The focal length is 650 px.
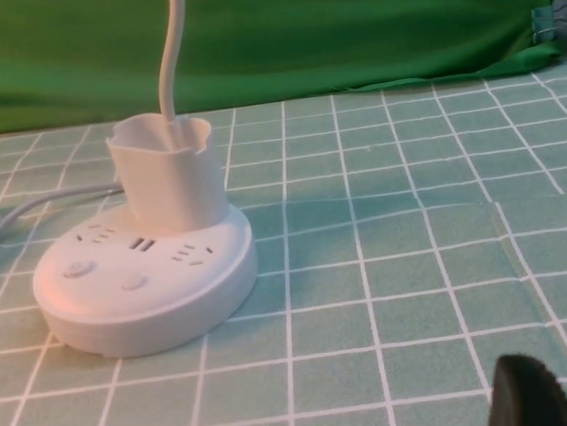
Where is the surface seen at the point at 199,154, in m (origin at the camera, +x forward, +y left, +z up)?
(0.393, 0.049, 0.034)

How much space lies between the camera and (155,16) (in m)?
0.627

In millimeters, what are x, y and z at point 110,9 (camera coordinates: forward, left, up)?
(625, 160, 188)

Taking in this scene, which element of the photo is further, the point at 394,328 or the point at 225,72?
the point at 225,72

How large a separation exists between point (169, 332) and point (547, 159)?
30.3 centimetres

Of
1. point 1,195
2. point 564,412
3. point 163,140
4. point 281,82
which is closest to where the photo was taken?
point 564,412

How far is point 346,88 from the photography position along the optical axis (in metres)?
0.639

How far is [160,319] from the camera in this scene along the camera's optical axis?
363 millimetres

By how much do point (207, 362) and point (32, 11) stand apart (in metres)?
0.423

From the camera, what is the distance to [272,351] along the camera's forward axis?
36.0cm

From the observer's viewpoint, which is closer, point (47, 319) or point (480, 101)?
point (47, 319)

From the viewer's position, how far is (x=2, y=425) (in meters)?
0.347

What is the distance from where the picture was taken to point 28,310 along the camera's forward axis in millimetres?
426

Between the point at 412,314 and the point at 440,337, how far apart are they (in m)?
0.024

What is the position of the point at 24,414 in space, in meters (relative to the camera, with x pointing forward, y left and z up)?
(0.350, 0.135, -0.105)

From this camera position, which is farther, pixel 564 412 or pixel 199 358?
pixel 199 358

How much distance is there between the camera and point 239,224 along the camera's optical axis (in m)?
0.419

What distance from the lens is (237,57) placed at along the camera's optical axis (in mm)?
637

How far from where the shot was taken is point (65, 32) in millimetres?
639

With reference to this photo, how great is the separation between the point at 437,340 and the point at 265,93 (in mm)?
362

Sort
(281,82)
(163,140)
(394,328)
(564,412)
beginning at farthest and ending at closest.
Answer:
(281,82) > (163,140) > (394,328) > (564,412)

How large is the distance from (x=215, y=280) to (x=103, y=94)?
13.74 inches

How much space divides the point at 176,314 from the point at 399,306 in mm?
126
